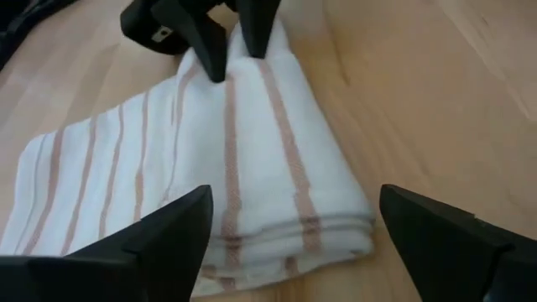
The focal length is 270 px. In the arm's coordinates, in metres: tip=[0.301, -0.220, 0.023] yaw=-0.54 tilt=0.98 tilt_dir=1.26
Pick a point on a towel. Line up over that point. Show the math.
Towel: at (233, 134)
Where the gripper would land: (305, 216)
Offset right in the image ~ -0.040 m
Offset up in the image ~ 0.057 m
Image right, in the arm's axes = (cos(yaw), sin(yaw)) = (cos(-0.54), sin(-0.54)) = (0.858, -0.514)
Image up, in the arm's axes = (-sin(yaw), cos(yaw)) = (0.514, 0.858)
Move = offset right * image right + offset up * image up = -0.040 * (0.858, -0.514) + 0.057 * (0.514, 0.858) = (-0.005, 0.069) m
New position = tip + move = (0.301, -0.220) + (-0.005, 0.069) = (0.296, -0.151) m
Distance to move = sqrt((-0.005)**2 + 0.069**2) = 0.069 m
Lined up before moving (within 0.02 m)? 0.069 >= 0.02, so no
